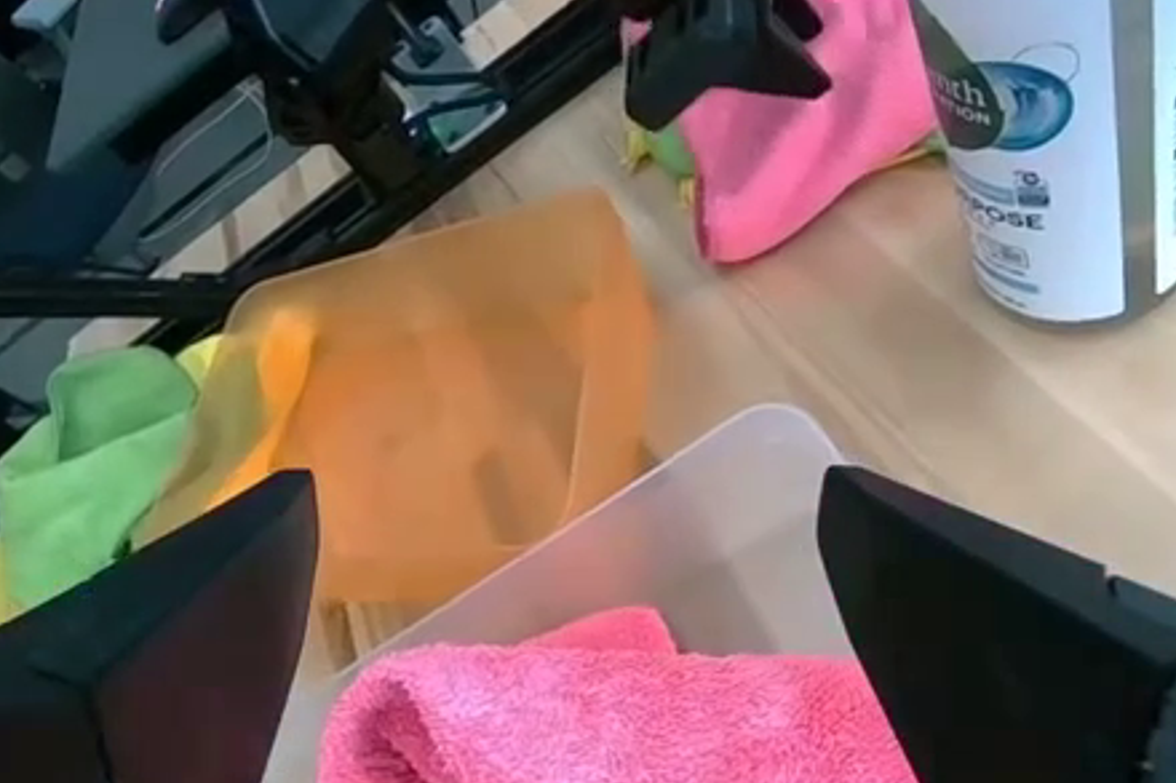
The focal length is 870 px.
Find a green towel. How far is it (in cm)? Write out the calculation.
Position in the image: (81, 477)
Endpoints: (8, 590), (160, 351)
Size in pixels = sqrt((160 - 8)^2 + (590 - 351)^2) = 283 px
Actual size ≈ 17.1 cm
Depth = focal length * actual size / size in pixels = 870 * 17.1 / 283 = 52.6 cm
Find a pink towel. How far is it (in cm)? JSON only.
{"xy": [567, 733], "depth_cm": 26.5}
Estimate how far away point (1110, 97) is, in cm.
24.2
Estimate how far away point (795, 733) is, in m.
0.239
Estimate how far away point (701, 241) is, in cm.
43.0
